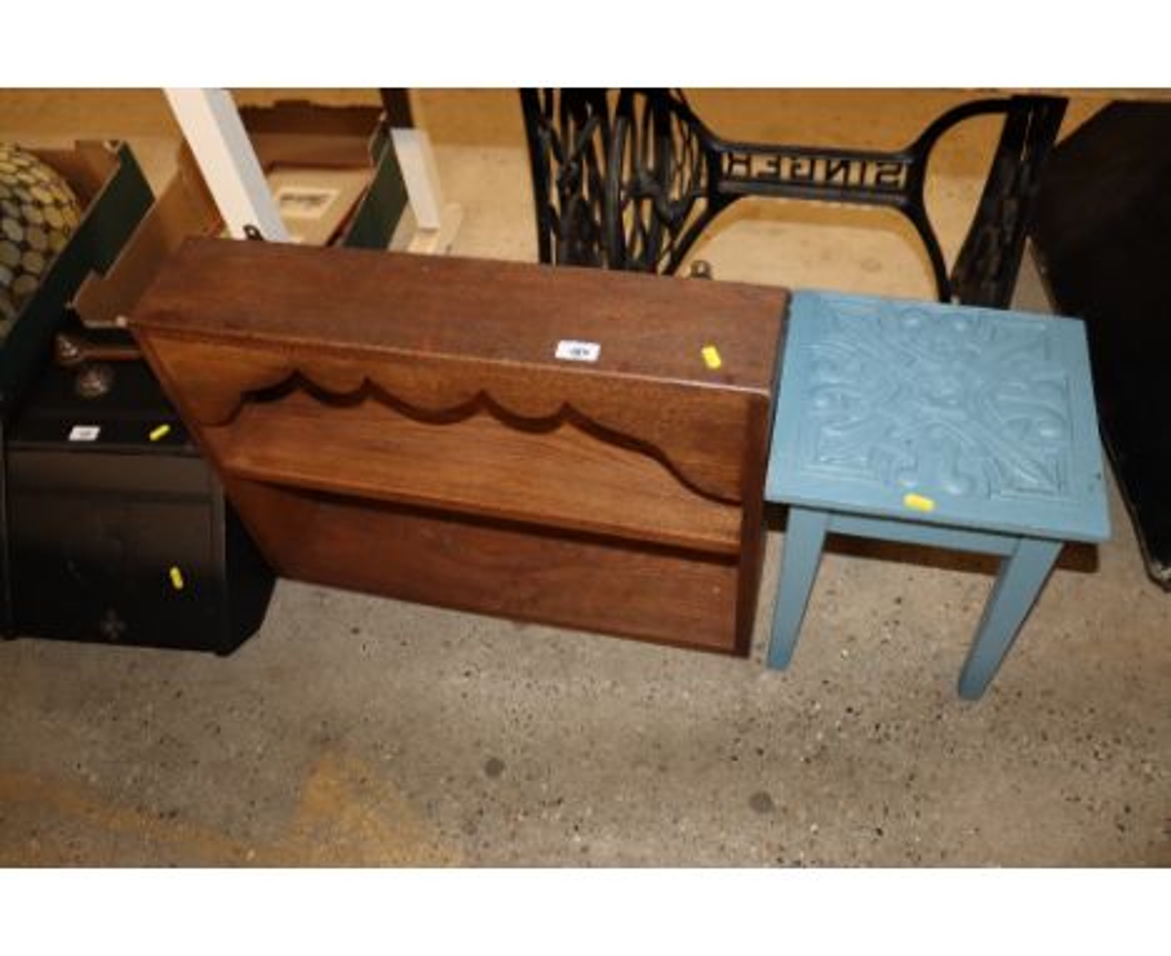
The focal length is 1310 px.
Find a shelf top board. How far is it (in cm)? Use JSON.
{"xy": [471, 309], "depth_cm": 117.4}
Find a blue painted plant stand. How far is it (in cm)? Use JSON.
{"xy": [937, 449], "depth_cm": 119.1}
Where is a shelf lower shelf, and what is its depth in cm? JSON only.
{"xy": [476, 471], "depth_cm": 132.6}
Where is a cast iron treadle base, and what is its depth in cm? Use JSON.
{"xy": [696, 176], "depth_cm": 147.3}
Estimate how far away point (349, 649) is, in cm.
152.6
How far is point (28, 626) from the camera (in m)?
1.535
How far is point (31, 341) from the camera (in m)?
1.579
